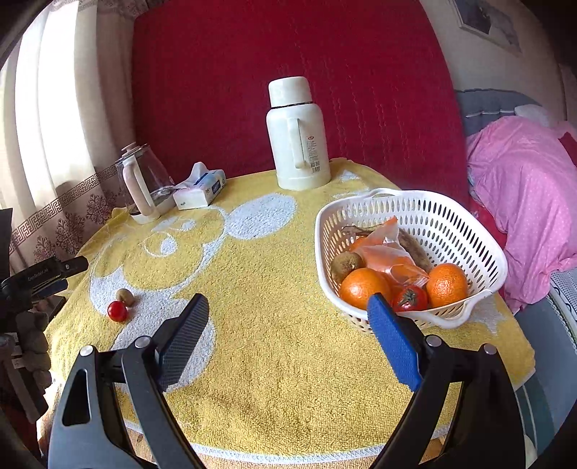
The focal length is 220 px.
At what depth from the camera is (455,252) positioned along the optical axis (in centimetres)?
18.7

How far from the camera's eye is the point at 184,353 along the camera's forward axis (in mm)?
81

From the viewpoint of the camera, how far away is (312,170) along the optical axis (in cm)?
44.7

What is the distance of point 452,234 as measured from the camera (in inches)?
7.81

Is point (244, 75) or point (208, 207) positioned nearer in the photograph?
point (208, 207)

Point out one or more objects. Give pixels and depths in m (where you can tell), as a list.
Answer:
- pink-covered bed (523, 191)
- white basket (451, 230): 0.198 m
- tomato (409, 297): 0.129 m

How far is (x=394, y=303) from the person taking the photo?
0.137 m

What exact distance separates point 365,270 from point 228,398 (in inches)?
5.98

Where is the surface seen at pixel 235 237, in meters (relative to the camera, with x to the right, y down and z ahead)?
(-0.081, 0.002, 0.351)

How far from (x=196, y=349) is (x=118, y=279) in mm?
247

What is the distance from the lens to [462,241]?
178mm

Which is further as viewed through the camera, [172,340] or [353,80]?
[353,80]

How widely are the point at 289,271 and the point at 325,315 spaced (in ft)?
0.261

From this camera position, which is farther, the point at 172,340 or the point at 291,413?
the point at 291,413

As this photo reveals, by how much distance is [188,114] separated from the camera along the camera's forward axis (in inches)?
35.91

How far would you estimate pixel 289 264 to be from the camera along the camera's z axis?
0.275 metres

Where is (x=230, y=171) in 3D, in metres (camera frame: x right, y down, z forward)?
(-0.267, -0.319, 1.027)

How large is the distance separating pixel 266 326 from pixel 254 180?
421 mm
